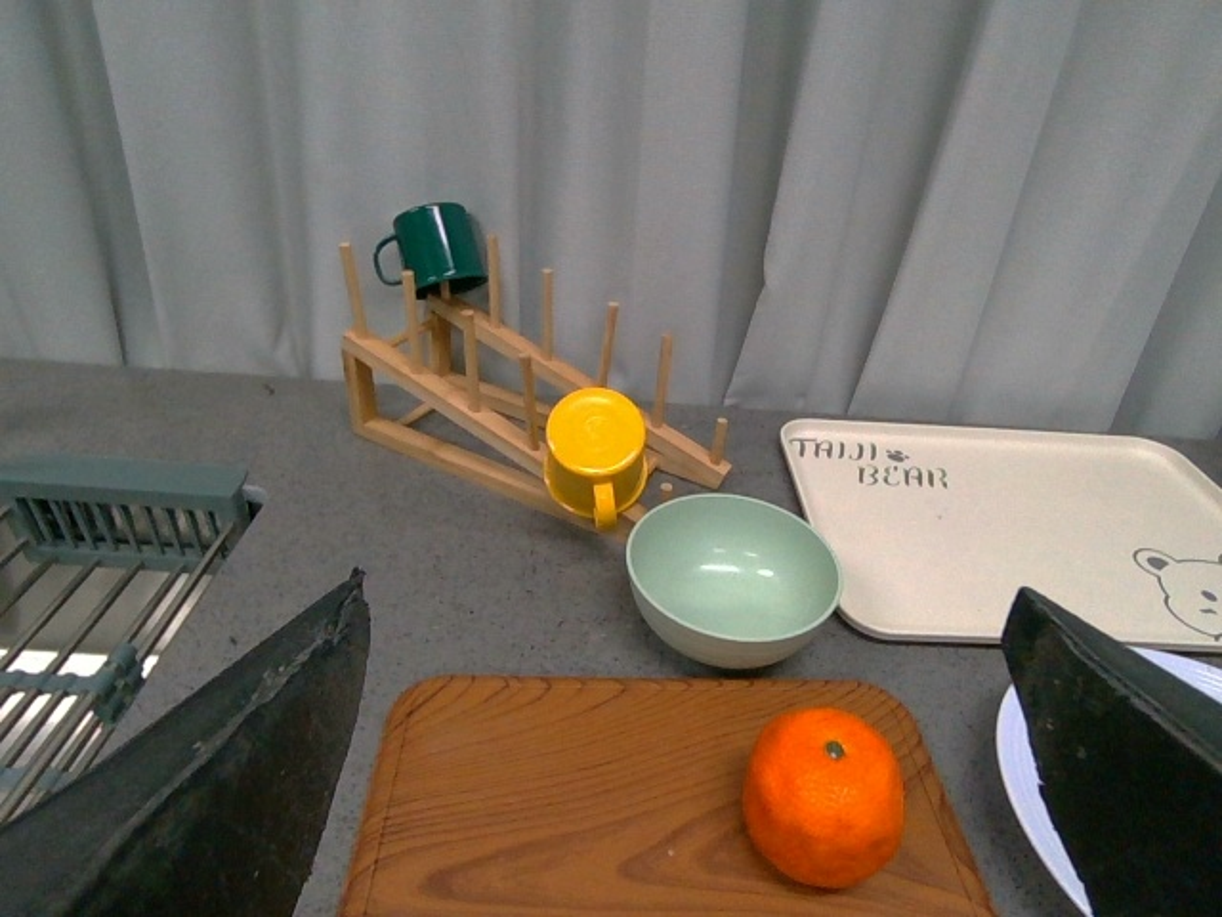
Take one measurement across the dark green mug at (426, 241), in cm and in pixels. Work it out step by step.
True size ≈ 7.4 cm
Endpoints: (422, 207), (434, 294)
Size in the image = sqrt((434 - 422)^2 + (294 - 207)^2) = 88 px
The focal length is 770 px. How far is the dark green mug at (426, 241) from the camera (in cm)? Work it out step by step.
Distance = focal length * true size / size in the image = 770 * 7.4 / 88 = 64.8 cm
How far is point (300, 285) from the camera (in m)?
0.731
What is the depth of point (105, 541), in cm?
62.0
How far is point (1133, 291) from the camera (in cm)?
69.3
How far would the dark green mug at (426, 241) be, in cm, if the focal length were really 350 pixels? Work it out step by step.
Distance = focal length * true size / size in the image = 350 * 7.4 / 88 = 29.4 cm
